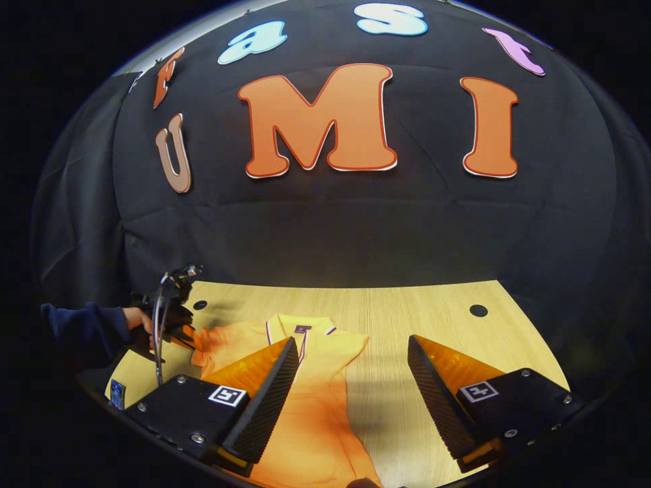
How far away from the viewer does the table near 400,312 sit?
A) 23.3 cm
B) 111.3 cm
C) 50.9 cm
C)
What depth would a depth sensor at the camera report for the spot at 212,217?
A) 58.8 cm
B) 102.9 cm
A)
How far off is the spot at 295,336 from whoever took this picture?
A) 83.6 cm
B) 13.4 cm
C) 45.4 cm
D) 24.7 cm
C)
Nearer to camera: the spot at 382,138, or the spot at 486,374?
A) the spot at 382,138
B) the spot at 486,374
B)
